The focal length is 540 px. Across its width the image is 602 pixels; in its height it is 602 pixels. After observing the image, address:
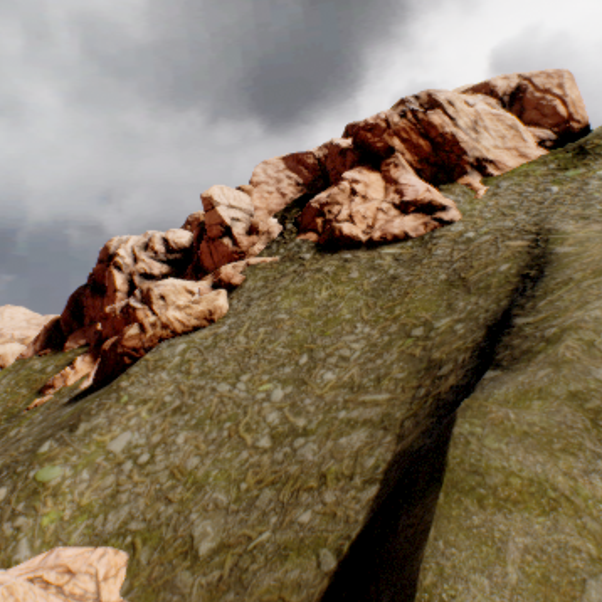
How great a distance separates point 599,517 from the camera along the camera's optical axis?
40.3ft

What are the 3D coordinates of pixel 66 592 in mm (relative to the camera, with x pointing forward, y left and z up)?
(21333, 8388, -10179)

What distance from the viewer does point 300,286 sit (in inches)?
1690

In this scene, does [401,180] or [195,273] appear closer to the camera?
[401,180]

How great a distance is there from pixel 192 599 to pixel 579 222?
102 ft

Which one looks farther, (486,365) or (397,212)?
(397,212)

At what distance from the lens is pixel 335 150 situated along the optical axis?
185 feet

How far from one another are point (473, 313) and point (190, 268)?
38287 mm

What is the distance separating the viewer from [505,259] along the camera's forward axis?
3346 cm

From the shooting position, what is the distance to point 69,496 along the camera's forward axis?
28.0 m

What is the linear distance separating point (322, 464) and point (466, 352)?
7953mm

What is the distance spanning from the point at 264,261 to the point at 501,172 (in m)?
24.6

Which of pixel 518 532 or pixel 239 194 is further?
pixel 239 194

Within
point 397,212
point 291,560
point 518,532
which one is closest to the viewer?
point 518,532

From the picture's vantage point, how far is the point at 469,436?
14.8 meters

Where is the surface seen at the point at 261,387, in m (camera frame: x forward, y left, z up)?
(32.30, 2.26, -4.73)

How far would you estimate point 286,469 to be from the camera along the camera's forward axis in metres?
25.1

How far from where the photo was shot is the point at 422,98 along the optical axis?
53.3 m

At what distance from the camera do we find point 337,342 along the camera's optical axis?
34127 millimetres

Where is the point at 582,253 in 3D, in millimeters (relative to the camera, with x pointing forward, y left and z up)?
(26920, -14180, 2542)

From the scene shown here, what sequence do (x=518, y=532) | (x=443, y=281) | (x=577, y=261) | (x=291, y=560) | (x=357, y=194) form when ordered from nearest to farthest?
(x=518, y=532)
(x=291, y=560)
(x=577, y=261)
(x=443, y=281)
(x=357, y=194)

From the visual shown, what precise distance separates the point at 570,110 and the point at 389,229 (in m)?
27.3

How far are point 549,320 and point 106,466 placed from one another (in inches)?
891
